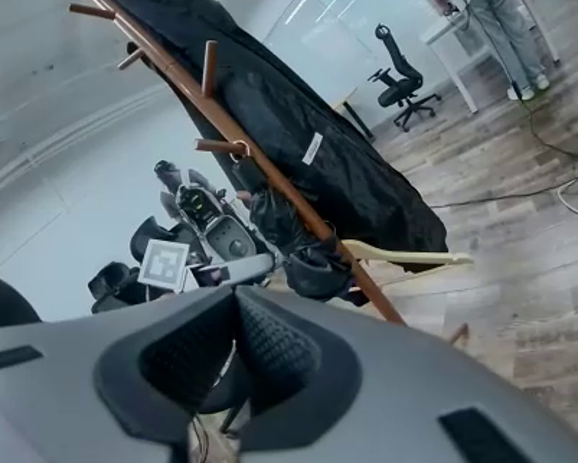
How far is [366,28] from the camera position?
2.199 metres

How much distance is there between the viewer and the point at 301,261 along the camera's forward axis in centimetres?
34.3

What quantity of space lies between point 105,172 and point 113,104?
100.7 cm

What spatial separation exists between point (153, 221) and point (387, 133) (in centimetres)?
291.8

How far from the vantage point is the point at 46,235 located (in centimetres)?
162.9

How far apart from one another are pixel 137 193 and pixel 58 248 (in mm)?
1243

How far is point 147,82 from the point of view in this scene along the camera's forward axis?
2.353 metres

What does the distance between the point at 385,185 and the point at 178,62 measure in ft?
1.403

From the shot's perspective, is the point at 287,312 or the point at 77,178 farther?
the point at 77,178

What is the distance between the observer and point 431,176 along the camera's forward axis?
1.603 m

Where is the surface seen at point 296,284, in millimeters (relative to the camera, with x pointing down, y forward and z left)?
(86, 358, -12)

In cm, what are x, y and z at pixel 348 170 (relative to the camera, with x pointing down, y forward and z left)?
(-9.6, 35.1, -9.9)

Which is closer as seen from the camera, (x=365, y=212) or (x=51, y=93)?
(x=365, y=212)

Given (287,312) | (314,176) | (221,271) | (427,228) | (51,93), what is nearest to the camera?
(287,312)

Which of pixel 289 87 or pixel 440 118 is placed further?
pixel 440 118

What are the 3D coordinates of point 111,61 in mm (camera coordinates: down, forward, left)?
(-2408, 1856, 2512)

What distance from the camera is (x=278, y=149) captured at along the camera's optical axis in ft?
1.086

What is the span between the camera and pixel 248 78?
0.297 metres

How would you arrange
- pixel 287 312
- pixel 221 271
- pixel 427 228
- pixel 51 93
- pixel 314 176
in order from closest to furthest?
pixel 287 312 < pixel 221 271 < pixel 314 176 < pixel 427 228 < pixel 51 93

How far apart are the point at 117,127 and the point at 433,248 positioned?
141.30 inches

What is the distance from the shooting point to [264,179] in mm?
334

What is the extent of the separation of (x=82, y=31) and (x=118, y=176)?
6.860 ft

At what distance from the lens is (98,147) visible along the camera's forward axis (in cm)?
207.9
